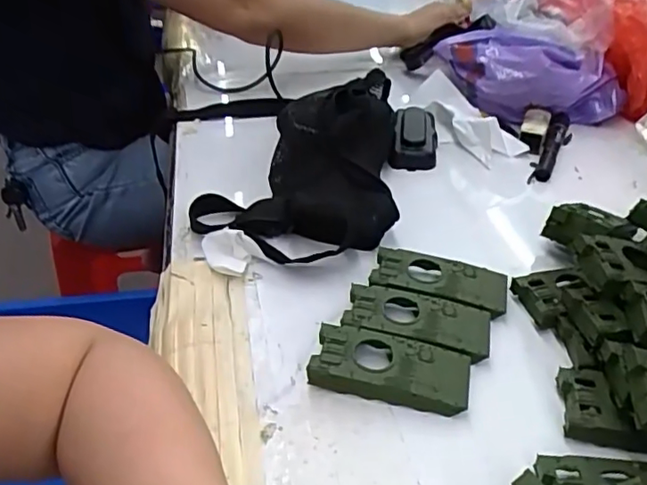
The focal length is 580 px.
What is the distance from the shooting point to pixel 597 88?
0.666 meters

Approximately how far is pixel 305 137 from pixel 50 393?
35.4cm

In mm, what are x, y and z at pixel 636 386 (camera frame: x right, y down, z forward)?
(178, 82, 331)

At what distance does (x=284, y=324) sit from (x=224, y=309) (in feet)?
0.158

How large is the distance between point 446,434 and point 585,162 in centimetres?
41.3

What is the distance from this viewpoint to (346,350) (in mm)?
396

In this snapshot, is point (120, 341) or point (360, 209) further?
point (360, 209)

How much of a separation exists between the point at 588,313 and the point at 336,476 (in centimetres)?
20.1

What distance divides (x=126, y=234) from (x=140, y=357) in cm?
63.9

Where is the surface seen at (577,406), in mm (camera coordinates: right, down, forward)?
(158, 102, 362)

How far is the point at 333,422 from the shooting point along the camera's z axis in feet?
1.223

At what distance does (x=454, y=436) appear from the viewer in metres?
0.371

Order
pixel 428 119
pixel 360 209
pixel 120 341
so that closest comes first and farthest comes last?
1. pixel 120 341
2. pixel 360 209
3. pixel 428 119

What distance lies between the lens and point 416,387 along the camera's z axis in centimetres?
37.5

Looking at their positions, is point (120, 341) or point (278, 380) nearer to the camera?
point (120, 341)

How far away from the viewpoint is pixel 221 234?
50.1 centimetres

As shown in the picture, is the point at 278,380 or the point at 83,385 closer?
the point at 83,385

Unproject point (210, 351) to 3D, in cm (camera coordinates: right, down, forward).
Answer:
(-7.9, 7.7, 40.9)

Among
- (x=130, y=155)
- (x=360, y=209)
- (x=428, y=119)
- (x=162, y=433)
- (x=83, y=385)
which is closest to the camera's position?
(x=162, y=433)

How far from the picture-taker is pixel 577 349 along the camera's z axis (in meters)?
0.403

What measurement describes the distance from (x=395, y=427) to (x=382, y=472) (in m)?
0.035

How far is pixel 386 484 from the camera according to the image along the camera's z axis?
339 millimetres

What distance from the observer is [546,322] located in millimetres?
428
